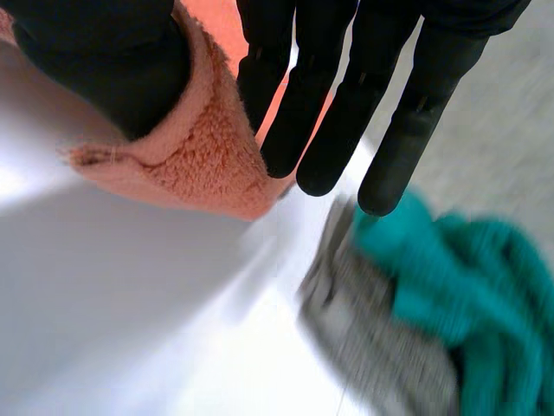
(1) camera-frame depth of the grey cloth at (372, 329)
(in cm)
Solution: 21.4 centimeters
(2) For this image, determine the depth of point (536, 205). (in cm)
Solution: 52.0 centimeters
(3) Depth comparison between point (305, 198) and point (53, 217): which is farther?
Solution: point (305, 198)
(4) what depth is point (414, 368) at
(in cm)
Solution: 21.3 centimeters
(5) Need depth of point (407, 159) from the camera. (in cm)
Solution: 12.0 centimeters
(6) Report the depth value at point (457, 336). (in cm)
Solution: 19.3 centimeters
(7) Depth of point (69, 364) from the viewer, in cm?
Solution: 12.3 centimeters
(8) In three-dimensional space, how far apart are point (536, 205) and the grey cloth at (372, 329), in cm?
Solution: 46.6 centimeters
